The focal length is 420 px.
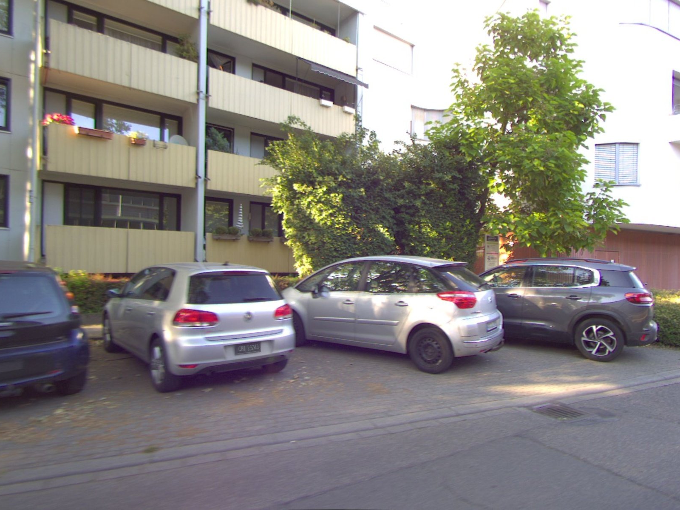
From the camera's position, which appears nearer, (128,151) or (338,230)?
(338,230)

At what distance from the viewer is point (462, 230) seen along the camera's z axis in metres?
13.3

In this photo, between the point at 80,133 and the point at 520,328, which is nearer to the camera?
the point at 520,328

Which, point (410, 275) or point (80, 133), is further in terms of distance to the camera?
point (80, 133)

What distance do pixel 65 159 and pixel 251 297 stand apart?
999 cm

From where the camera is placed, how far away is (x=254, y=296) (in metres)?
5.11

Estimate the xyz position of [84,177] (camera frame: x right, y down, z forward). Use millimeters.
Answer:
(-8370, -2430, 13680)

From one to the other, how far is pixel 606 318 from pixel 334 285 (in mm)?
4634

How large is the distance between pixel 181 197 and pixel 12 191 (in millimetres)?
4892

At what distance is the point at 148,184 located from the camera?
1486 cm

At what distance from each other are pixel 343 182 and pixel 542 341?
6330mm

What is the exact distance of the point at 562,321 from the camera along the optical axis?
24.4ft

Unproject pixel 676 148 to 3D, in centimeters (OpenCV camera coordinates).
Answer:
(1365, -416, 1703)

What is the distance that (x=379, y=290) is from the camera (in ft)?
21.6

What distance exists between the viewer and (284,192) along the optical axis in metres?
11.7

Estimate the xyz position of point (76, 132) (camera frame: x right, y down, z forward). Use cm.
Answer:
(-755, -337, 1199)

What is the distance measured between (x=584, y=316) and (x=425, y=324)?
3.10 m

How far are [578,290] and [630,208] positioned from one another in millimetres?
11221

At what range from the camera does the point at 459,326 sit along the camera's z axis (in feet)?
19.3

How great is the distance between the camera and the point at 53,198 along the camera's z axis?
520 inches

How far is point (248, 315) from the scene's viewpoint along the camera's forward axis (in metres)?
5.05

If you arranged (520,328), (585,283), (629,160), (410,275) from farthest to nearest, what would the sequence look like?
(629,160) → (520,328) → (585,283) → (410,275)

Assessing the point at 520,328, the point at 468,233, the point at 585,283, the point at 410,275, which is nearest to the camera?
the point at 410,275
